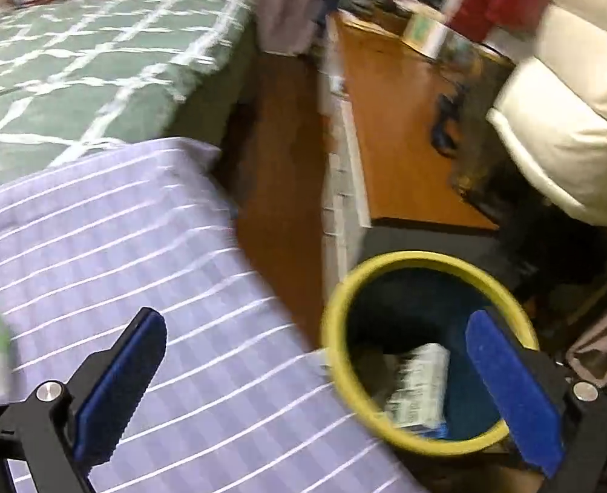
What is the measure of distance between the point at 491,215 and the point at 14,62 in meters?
1.571

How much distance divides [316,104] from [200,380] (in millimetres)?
2160

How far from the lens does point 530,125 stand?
390 mm

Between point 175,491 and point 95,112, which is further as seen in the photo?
point 95,112

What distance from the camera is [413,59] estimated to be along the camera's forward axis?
50.98 inches

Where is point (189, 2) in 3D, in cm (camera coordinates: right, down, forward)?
(-57.9, -119.0, 148.8)

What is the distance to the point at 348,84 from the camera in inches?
40.18

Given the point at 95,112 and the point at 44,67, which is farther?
the point at 44,67

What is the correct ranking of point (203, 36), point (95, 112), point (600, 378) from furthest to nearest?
point (203, 36) > point (95, 112) > point (600, 378)

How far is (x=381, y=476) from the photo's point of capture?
0.674 feet

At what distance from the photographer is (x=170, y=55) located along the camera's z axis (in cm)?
96.7

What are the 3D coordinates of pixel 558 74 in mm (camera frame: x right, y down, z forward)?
(346, -223, 375)

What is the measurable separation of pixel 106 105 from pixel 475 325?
2.848 feet

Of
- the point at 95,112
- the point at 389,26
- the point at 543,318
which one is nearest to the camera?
the point at 543,318

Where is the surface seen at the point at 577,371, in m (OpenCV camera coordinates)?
(0.360, 0.177, 0.377)

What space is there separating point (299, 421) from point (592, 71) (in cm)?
45.8

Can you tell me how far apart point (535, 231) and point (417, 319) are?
0.199 metres

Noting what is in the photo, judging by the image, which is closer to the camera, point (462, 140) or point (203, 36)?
point (462, 140)

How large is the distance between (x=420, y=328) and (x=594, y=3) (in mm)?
492

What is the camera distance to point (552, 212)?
0.402 m

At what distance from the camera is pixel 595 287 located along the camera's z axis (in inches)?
17.79

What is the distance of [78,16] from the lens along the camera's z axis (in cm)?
130.1

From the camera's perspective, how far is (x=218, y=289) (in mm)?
288
